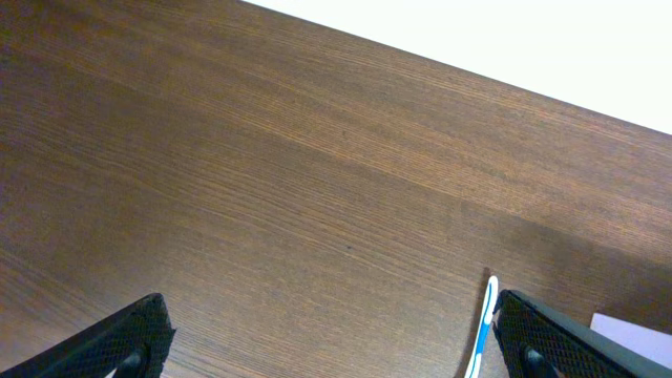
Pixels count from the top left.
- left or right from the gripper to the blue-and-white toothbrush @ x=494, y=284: right
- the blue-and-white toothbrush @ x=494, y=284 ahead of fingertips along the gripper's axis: 212 millimeters
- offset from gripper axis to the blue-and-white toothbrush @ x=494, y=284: right by 168 millimeters and down by 179 millimeters
